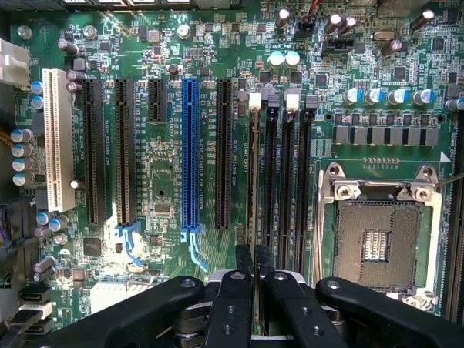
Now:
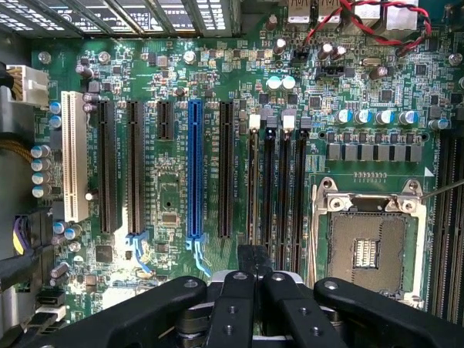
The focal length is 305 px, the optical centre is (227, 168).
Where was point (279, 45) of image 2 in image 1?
[282, 16]
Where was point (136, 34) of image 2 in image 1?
[125, 6]
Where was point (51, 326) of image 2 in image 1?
[35, 324]
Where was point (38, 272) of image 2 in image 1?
[19, 267]
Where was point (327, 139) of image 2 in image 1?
[334, 121]
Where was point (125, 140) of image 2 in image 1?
[113, 123]
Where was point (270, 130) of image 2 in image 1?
[272, 110]
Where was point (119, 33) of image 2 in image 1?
[106, 5]
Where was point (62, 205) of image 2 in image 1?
[46, 194]
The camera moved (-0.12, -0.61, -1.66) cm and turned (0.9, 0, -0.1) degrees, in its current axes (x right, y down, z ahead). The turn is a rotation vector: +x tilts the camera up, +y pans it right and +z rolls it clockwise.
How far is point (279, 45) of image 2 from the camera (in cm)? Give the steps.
Same point in image 1: (282, 16)
Lens distortion: small
Without the rotation = (282, 16) rotated by (-0.9, 0, 0.1) degrees = (282, 22)
Shift in y = 22 − 45 = -23 px
Pixels from centre = 22 − 168 = -146 px
Depth = (focal length × move down − pixels from centre × move ahead) / shift = (305 × (-0.61) − (-146) × (-1.66)) / (-23) = (-186.05 − 242.36) / (-23) = -428.41 / (-23) = 18.6 cm
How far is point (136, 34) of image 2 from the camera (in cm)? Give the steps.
Same point in image 1: (125, 6)
Lens distortion: small
Without the rotation = (125, 6) rotated by (-0.9, 0, 0.1) degrees = (126, 12)
Shift in y = 12 − 34 = -22 px
Pixels from centre = 12 − 168 = -156 px
Depth = (focal length × move down − pixels from centre × move ahead) / shift = (305 × (-0.61) − (-156) × (-1.66)) / (-22) = (-186.05 − 258.96) / (-22) = -445.01 / (-22) = 20.2 cm
